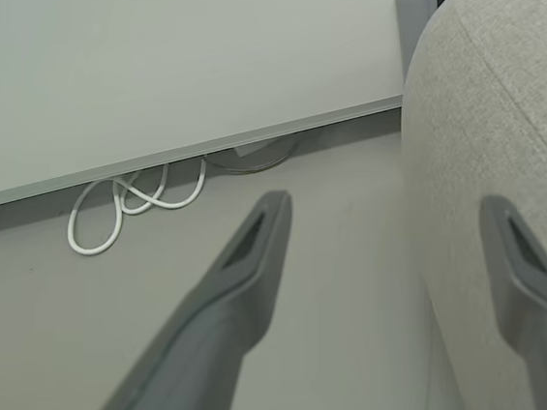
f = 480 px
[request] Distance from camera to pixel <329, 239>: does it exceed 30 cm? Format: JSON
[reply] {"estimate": true}
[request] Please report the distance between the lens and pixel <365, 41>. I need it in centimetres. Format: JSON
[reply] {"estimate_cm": 59.2}
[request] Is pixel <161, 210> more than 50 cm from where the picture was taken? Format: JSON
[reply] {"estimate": true}
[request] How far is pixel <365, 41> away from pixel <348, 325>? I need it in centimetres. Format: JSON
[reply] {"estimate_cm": 35.3}
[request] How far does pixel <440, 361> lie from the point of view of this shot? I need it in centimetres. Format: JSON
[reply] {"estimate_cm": 45.7}
